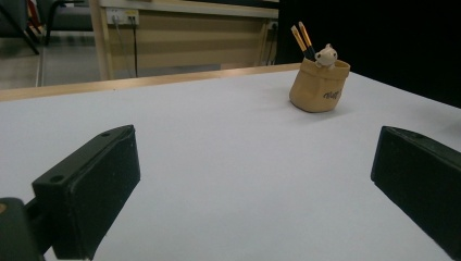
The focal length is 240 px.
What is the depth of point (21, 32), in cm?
250.8
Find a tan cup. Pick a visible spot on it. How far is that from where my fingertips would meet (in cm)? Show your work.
Where the fingertips would meet: pixel (251, 134), depth ≈ 11.2 cm
Tan cup: pixel (315, 90), depth ≈ 37.0 cm
Ahead = object depth − fingertip depth = 37.0 − 11.2 = 25.8 cm
Right of the fingertips ≈ 12.4 cm
Down from the fingertips ≈ -6.4 cm
Total distance = √(ahead² + right² + down²) = √(25.8² + 12.4² + (-6.4)²) = 29.3 cm
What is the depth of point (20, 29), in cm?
249.3
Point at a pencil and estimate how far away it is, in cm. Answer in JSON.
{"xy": [304, 35], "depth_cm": 37.0}
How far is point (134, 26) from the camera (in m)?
1.41
